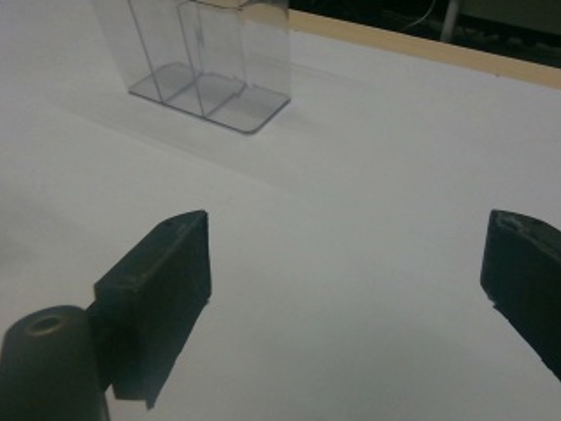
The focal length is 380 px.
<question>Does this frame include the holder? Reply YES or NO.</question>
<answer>YES</answer>
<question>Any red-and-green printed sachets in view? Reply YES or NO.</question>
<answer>NO</answer>
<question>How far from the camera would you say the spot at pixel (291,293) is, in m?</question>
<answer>The camera is 0.190 m from the spot at pixel (291,293).</answer>
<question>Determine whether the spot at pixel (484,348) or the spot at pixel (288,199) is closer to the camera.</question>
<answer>The spot at pixel (484,348) is closer to the camera.</answer>
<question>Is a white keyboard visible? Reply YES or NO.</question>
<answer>NO</answer>
